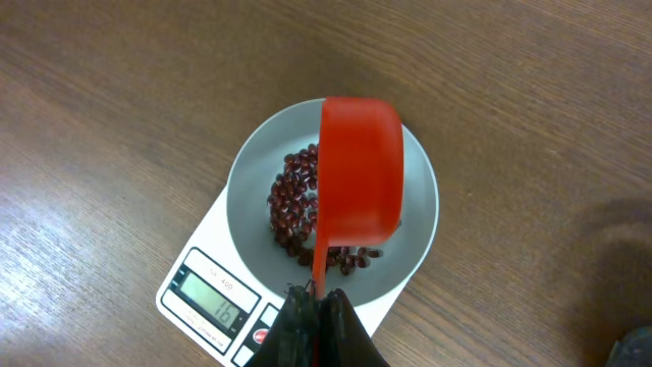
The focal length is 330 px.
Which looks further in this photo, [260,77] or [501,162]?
[260,77]

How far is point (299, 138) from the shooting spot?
0.725 ft

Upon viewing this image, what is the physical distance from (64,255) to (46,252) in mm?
19

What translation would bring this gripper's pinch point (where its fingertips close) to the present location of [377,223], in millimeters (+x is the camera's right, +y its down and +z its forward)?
(17, -22, 6)

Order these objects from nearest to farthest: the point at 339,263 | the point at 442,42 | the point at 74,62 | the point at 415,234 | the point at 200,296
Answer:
the point at 415,234 < the point at 339,263 < the point at 200,296 < the point at 442,42 < the point at 74,62

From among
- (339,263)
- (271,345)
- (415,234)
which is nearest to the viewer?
(271,345)

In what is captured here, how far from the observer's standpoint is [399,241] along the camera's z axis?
209 mm

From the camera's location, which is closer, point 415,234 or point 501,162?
point 415,234

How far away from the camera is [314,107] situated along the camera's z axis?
0.197 m

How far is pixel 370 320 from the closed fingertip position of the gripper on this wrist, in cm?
15.4

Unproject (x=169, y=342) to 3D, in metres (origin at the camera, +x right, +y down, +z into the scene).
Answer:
(-0.126, 0.131, 0.270)

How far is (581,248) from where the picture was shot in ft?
0.798

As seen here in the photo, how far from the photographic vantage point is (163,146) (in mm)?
298

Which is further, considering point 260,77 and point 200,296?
point 260,77

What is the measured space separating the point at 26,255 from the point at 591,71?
1.673ft

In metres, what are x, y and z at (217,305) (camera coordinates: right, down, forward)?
(-0.081, 0.093, 0.251)

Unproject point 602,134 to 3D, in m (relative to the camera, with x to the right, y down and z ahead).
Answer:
(0.217, -0.038, 0.254)

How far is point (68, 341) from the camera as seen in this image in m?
0.281

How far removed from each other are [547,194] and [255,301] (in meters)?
0.237

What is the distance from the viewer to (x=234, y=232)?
19.1 centimetres

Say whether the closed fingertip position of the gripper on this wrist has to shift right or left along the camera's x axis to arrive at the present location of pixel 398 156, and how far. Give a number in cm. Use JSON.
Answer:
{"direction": "right", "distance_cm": 2.4}

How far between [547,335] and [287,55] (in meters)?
0.303

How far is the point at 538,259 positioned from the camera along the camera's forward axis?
0.805ft

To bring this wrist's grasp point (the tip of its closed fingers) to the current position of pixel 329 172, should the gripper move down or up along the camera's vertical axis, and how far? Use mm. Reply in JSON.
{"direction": "up", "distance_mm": 38}

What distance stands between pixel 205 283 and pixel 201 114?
0.484 ft

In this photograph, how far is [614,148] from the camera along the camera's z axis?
0.824ft

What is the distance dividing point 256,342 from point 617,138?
1.037 ft
